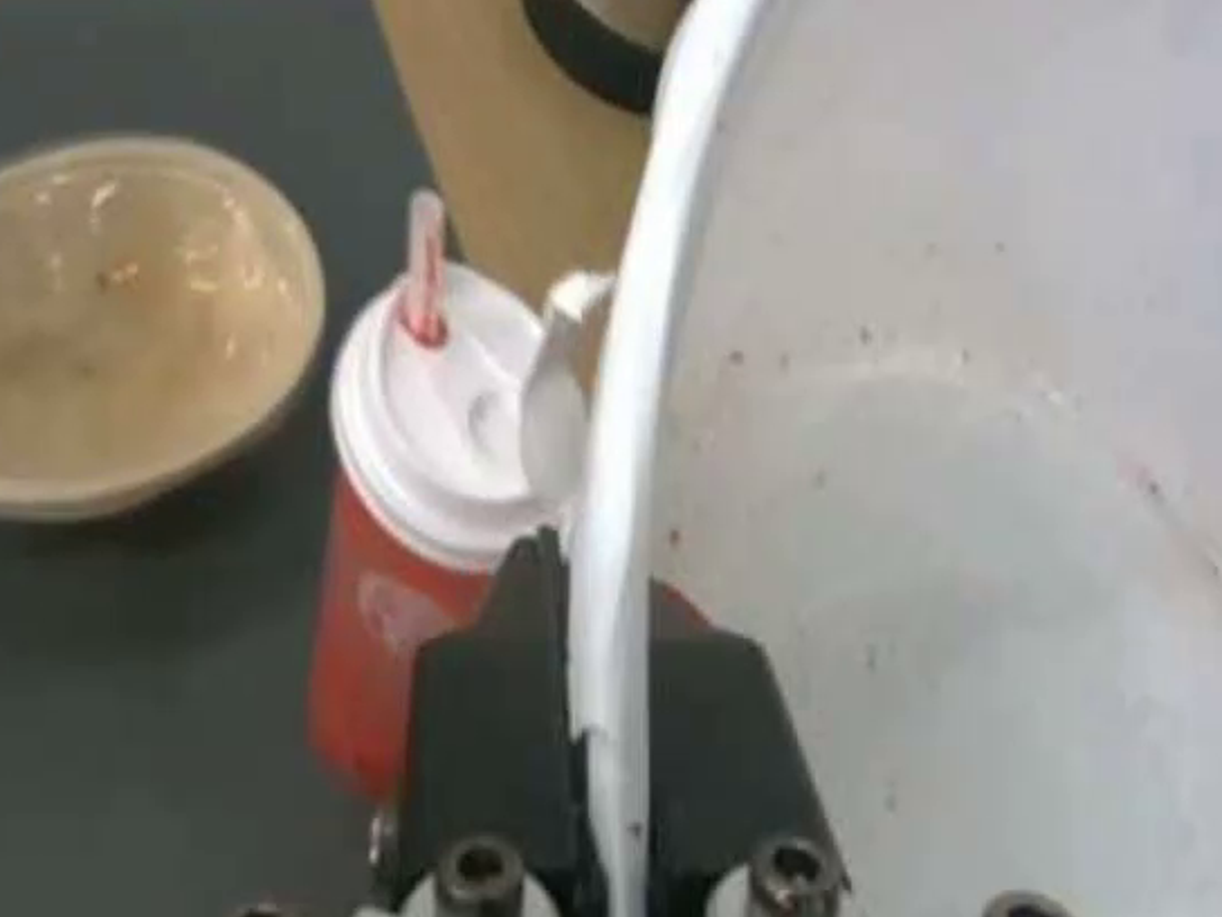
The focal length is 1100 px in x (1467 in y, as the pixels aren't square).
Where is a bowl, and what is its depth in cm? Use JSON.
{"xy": [88, 320], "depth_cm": 53.5}
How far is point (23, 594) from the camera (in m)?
0.50
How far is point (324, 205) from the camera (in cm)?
63.9
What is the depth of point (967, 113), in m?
0.18
